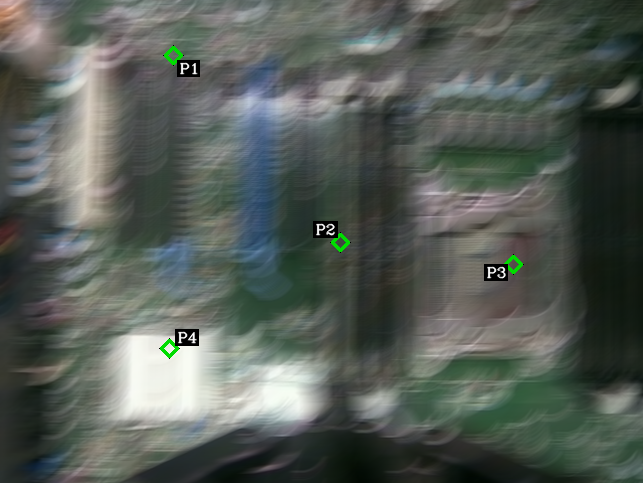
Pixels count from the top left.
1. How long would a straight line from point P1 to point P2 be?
Approximately 5.2 inches.
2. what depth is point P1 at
The camera is 8.1 inches from point P1.
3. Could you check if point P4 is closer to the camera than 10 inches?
yes
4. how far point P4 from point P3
Estimated: 7.1 inches.
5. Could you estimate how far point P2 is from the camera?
8.0 inches from the camera.
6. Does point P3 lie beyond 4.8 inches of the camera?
yes
